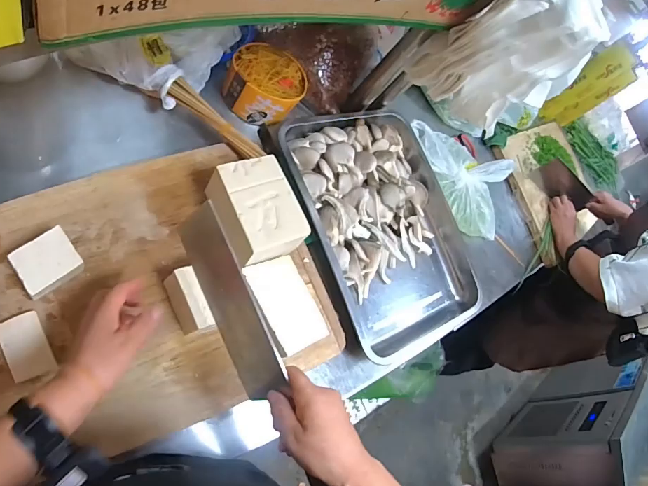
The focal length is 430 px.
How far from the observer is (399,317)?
2.234 ft

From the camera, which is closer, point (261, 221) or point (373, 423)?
point (261, 221)

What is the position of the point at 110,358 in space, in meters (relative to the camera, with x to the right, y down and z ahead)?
(-0.179, 0.100, 0.326)

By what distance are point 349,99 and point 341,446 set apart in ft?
1.973

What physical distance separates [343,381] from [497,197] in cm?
60.6

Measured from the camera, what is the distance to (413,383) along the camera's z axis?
4.222 feet

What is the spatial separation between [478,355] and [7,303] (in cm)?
128.6

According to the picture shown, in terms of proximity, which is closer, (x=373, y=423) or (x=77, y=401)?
(x=77, y=401)

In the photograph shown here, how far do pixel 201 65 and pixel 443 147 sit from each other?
0.490 metres

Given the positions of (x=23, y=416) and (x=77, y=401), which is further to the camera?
(x=77, y=401)

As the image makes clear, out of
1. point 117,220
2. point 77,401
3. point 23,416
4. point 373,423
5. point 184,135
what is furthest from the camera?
point 373,423

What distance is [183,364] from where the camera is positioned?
473mm

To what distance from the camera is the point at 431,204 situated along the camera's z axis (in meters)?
0.805

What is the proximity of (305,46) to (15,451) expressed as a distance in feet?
2.256

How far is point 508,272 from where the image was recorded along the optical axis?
36.71 inches

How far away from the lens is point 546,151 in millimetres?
1138

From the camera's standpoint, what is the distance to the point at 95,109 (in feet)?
1.772

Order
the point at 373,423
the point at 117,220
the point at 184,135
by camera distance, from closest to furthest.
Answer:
the point at 117,220 < the point at 184,135 < the point at 373,423

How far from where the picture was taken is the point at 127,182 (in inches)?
19.60

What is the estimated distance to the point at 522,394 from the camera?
86.19 inches

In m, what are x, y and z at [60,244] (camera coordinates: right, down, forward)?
(-0.273, -0.001, 0.390)

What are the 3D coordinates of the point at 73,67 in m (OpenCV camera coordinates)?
(-0.370, -0.282, 0.543)

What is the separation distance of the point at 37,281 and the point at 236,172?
0.860ft
